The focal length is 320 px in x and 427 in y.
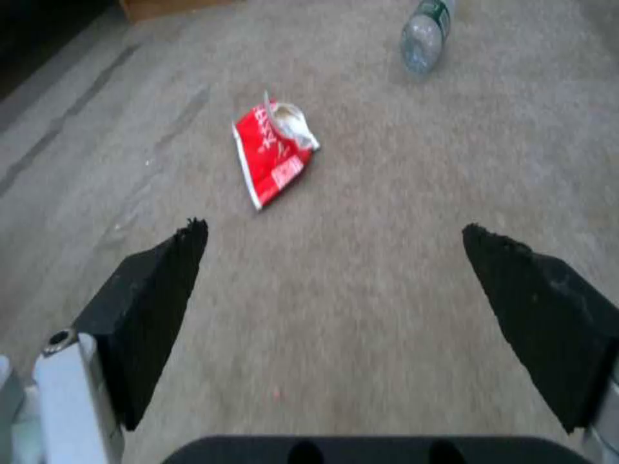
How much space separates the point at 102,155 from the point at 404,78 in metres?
0.53

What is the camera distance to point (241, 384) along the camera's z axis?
0.28 meters

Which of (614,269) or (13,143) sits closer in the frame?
(614,269)

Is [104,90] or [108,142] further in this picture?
[104,90]

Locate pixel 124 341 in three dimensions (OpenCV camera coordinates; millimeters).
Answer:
(-45, 20, 76)

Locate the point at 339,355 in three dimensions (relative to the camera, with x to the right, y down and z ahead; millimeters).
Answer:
(26, 82, 279)

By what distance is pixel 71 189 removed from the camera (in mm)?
522

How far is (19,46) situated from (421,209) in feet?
4.58

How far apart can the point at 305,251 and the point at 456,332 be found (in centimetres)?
16.0

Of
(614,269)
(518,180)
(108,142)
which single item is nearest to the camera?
(614,269)

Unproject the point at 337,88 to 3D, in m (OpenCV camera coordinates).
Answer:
(0.045, -0.175, 0.508)

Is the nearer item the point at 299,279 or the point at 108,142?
the point at 299,279

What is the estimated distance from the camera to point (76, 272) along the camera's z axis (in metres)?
0.41

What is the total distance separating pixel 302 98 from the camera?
51.7 cm

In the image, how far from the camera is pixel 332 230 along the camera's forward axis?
0.35 metres

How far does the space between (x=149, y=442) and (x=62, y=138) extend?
0.58 meters

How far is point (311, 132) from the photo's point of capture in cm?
45.9

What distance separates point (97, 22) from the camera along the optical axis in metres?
1.04

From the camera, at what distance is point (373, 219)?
0.35 meters

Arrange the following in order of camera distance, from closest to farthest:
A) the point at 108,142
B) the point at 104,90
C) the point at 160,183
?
the point at 160,183 → the point at 108,142 → the point at 104,90

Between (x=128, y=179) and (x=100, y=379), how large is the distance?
0.50 metres

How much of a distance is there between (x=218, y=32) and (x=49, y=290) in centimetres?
56.0

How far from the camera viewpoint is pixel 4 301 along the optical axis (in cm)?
41.0
